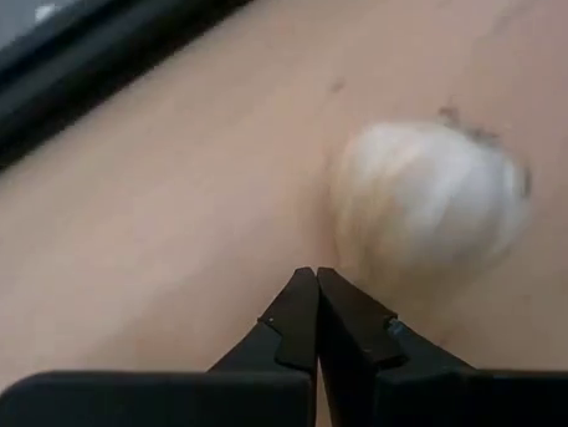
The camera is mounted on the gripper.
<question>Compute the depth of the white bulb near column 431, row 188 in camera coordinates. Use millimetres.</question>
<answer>121</answer>
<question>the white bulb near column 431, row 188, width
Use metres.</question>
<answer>0.059</answer>
